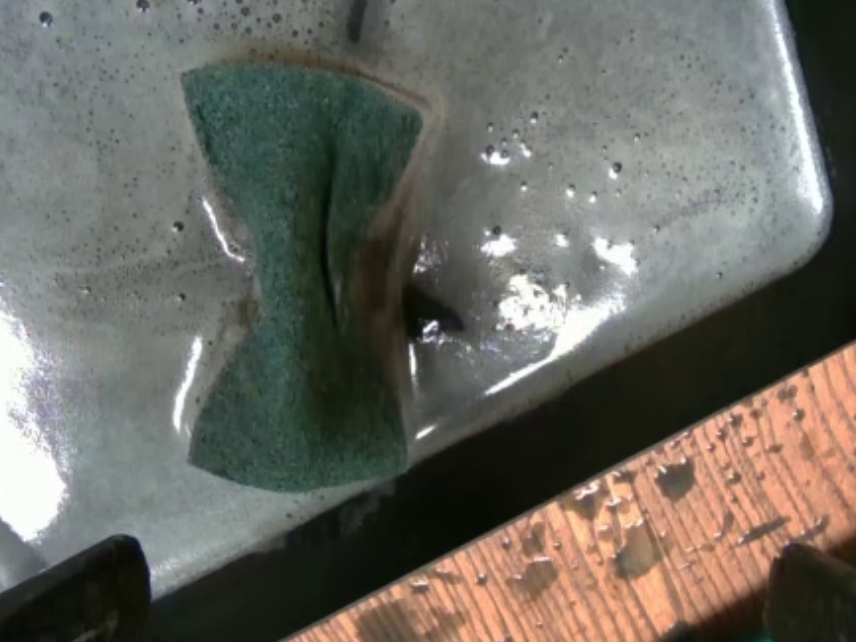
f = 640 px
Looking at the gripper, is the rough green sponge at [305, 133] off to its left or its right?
For the rough green sponge at [305, 133], it's left.
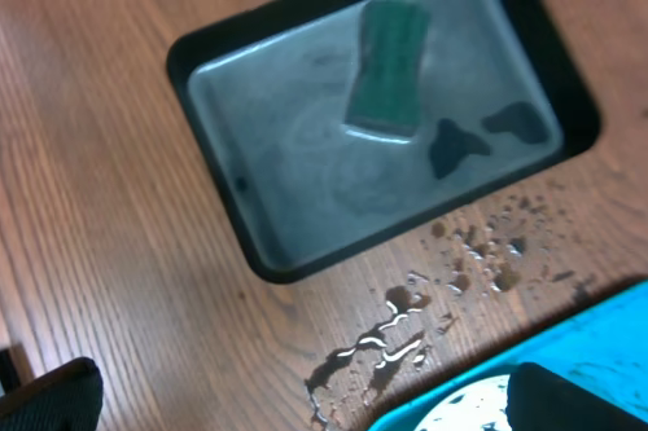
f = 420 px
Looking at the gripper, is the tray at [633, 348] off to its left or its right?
For the tray at [633, 348], it's right.
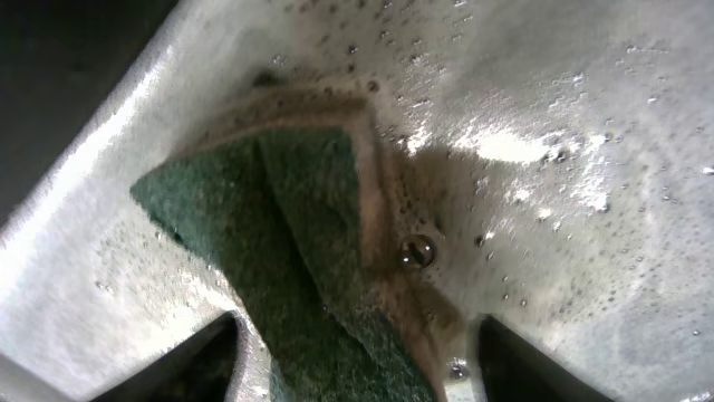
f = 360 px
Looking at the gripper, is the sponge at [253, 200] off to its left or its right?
For the sponge at [253, 200], it's left.
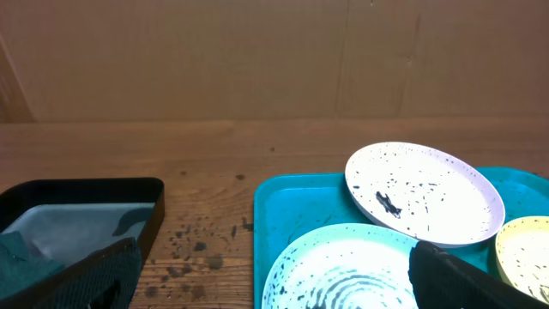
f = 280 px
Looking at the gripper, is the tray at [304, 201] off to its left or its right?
For the tray at [304, 201], it's right.
